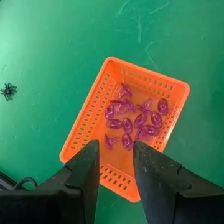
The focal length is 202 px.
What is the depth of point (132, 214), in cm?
28.1
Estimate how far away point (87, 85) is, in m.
0.331
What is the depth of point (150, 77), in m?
0.255
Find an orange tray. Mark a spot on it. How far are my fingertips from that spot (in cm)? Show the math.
Where the fingertips would meet: at (116, 149), depth ≈ 11.0 cm
Orange tray: at (84, 125), depth ≈ 27.7 cm
Ahead = object depth - fingertip depth = 27.7 - 11.0 = 16.7 cm
Right of the fingertips ≈ -2.8 cm
Down from the fingertips ≈ -0.3 cm
Distance = √(ahead² + right² + down²) = √(16.7² + (-2.8)² + (-0.3)²) = 16.9 cm
